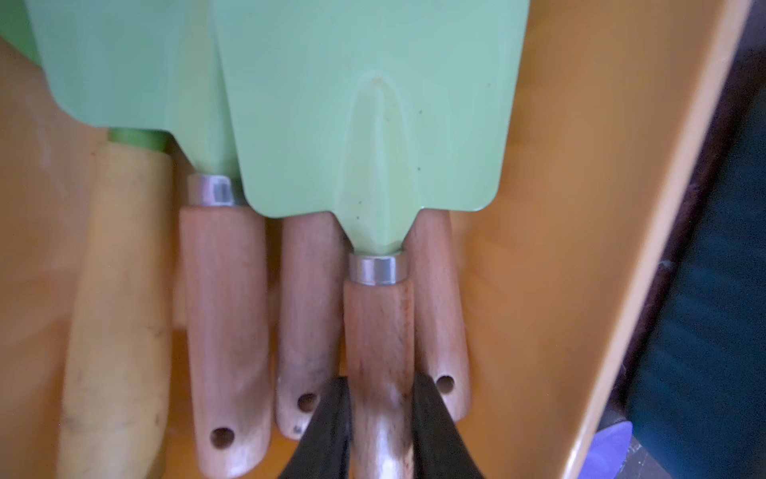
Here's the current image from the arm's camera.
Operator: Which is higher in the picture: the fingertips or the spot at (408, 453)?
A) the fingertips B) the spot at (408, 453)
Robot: A
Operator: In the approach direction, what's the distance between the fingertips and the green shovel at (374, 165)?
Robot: 0.008 m
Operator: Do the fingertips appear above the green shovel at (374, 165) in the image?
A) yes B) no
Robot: B
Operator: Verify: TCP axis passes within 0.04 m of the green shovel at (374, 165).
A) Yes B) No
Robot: B
